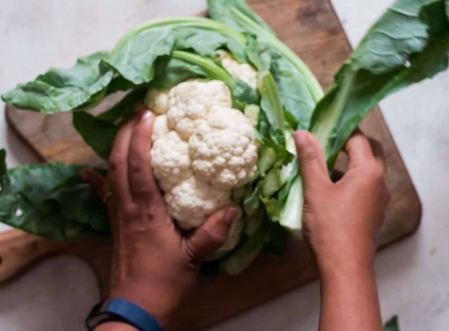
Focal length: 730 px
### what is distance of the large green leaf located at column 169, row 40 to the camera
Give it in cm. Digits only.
61.3

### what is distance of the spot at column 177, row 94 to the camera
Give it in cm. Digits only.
61.0

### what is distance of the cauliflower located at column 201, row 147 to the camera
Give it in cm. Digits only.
59.8

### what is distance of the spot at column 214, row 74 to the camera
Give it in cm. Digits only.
61.2

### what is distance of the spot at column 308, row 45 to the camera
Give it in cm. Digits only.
74.8

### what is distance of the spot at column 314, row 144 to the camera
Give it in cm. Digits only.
60.5

